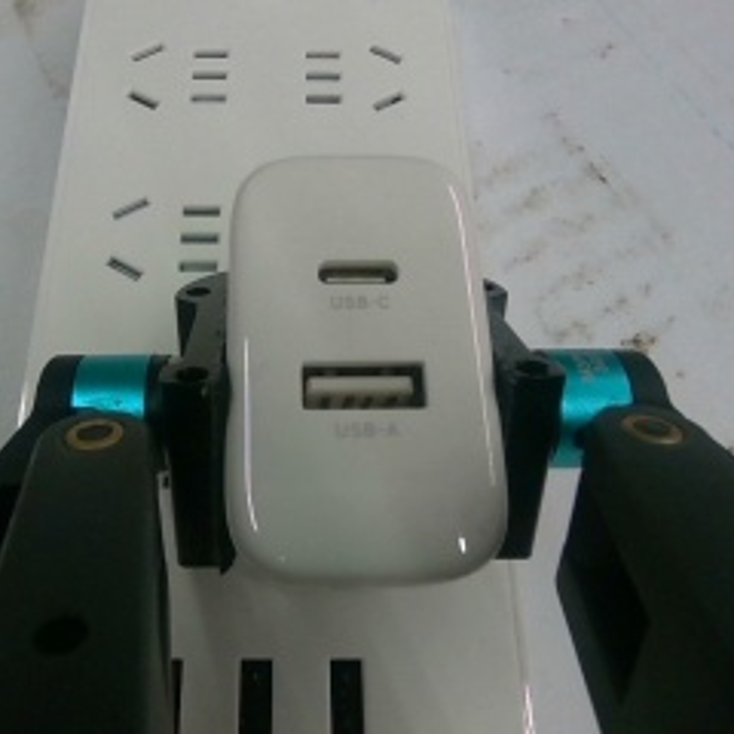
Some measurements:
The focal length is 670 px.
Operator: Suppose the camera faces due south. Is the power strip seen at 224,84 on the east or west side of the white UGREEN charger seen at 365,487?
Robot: East
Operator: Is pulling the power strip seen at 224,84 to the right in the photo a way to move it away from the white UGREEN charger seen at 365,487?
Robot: No
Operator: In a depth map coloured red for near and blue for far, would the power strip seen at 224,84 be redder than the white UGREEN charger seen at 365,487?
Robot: No
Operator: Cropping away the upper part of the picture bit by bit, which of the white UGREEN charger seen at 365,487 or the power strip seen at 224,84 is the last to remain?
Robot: The white UGREEN charger
